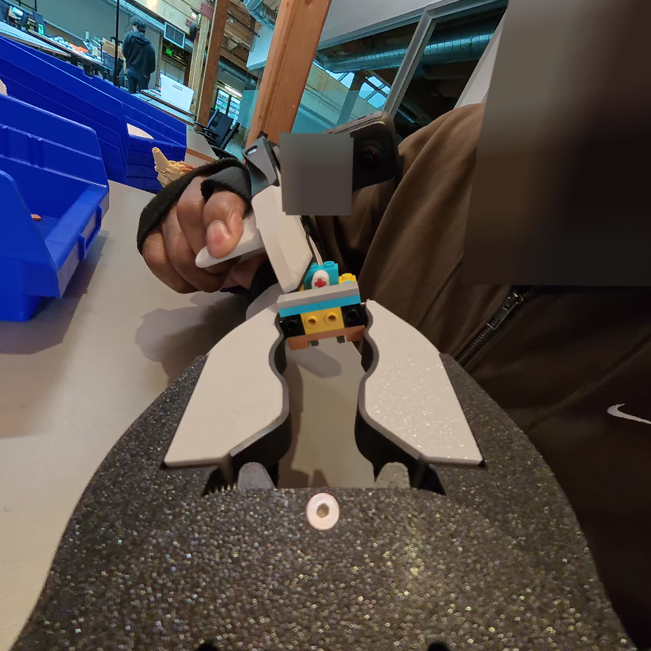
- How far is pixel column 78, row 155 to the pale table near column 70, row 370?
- roughly 249 mm
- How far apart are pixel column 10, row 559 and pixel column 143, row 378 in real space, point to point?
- roughly 102 mm
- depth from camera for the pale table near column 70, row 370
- roughly 176 mm
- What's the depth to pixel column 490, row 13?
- roughly 2322 mm
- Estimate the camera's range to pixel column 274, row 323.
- roughly 110 mm
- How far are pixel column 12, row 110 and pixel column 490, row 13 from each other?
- roughly 3628 mm
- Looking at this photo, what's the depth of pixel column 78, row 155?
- roughly 283 mm
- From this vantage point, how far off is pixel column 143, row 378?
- roughly 193 mm
